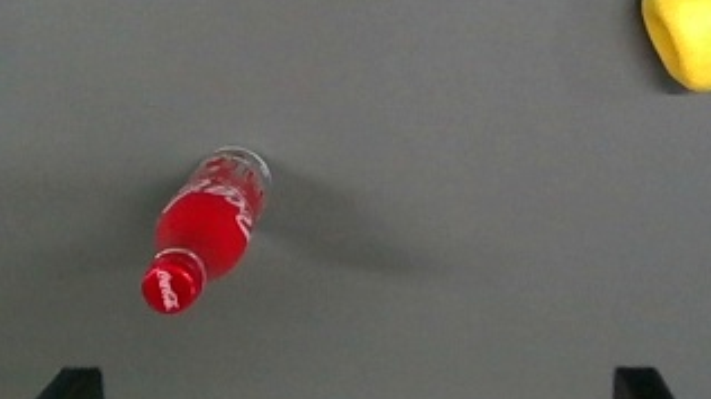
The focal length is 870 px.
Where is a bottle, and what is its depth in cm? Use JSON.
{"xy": [205, 227], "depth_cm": 47.5}
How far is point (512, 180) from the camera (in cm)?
61.9
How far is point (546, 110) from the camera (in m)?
0.611
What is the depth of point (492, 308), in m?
0.636
